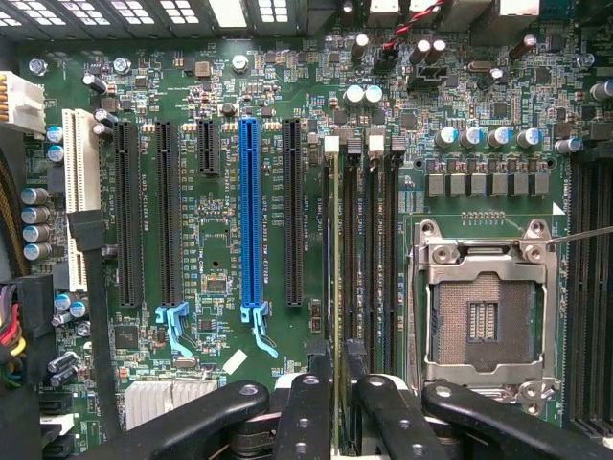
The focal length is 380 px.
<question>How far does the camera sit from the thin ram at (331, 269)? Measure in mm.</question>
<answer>189 mm.</answer>
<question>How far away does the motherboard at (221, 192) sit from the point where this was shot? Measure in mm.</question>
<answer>Roughly 190 mm from the viewpoint.</answer>
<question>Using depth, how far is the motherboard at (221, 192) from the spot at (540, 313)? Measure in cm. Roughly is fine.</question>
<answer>Best guess: 17 cm.</answer>
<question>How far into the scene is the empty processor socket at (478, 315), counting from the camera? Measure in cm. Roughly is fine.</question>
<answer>19 cm.</answer>
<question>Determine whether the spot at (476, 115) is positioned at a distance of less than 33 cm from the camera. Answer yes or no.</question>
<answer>Yes.</answer>
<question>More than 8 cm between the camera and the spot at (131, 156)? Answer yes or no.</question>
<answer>Yes.</answer>
